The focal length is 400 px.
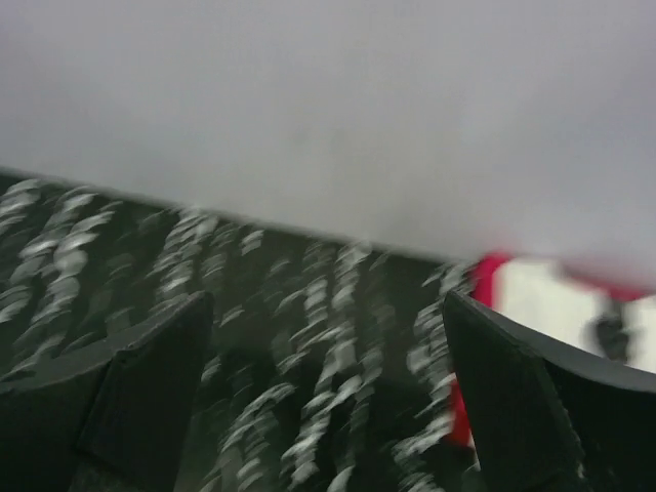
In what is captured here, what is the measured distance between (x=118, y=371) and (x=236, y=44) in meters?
0.298

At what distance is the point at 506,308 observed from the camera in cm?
44.3

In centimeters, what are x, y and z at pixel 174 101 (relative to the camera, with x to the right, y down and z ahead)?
(-15.4, -14.6, 39.1)

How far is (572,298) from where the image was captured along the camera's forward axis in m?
0.446

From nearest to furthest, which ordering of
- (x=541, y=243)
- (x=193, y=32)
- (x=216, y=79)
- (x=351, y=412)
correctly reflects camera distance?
1. (x=193, y=32)
2. (x=216, y=79)
3. (x=351, y=412)
4. (x=541, y=243)

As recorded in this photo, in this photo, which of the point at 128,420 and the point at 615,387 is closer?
the point at 615,387

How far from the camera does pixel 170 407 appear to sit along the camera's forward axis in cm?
11.1

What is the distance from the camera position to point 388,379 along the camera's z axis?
44.3cm

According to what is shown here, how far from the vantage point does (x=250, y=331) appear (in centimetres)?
46.7

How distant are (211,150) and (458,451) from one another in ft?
1.366

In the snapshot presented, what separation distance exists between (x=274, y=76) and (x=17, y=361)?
42.4 centimetres

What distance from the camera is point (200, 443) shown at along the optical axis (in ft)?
1.355

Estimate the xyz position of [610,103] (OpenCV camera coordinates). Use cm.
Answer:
(20.5, -10.8, 29.2)

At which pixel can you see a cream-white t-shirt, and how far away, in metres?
[548,301], 0.444 metres

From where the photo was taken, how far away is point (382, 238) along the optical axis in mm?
527

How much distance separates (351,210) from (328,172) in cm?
6.9

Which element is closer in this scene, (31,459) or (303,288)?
(31,459)

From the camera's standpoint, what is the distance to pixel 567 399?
0.240ft
